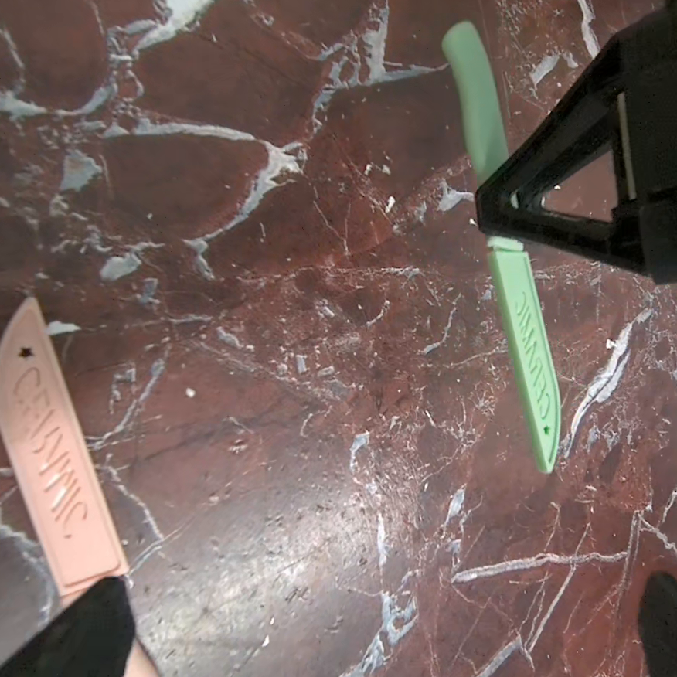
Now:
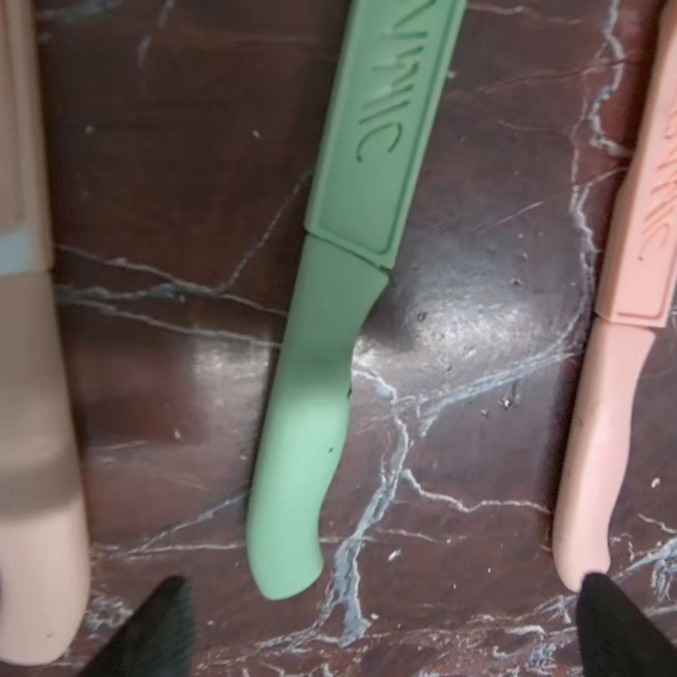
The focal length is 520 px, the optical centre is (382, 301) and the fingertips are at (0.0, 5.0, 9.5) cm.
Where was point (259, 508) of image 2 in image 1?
out of view
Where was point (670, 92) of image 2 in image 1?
[17, 425]
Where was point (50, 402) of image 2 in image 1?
out of view
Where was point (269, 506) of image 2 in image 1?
out of view
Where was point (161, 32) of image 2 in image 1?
out of view
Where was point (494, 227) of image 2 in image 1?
out of view
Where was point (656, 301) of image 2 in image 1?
[108, 556]
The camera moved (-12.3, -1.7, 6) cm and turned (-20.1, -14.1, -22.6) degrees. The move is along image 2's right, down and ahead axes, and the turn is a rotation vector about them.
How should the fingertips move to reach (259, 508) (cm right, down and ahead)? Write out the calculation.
Match in image 1: out of view, so can't triangulate
Depth by eye ~ 12.0 cm
Right of the camera ~ -2.8 cm
Down from the camera ~ 4.5 cm
From the fingertips = (right, down, depth) - fingertips = (-2.8, 4.5, 12.0) - (0.0, 5.0, 9.5) = (-2.8, -0.5, 2.5) cm
Between the fingers? no
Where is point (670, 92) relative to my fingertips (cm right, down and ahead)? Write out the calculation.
Match in image 1: (17, 425)
Lens distortion: small
With the camera's turn undone = (17, 425) rotated by (20.1, 14.1, 22.6) degrees = (192, 129)
Shift in x = 192 - 670 = -478 px
Pixels from centre = 192 - 382 = -190 px
Depth = (focal length * move right - pixels from centre * move ahead) / shift = (520 * (-12.3) - (-190) * 6) / (-478) = (-6396 - (-1140)) / (-478) = -5256 / (-478) = 11.0 cm
Right of the camera ~ 6.1 cm
Down from the camera ~ -4.2 cm
From the fingertips = (right, down, depth) - fingertips = (6.1, -4.2, 11.0) - (0.0, 5.0, 9.5) = (6.1, -9.2, 1.5) cm
Between the fingers? no
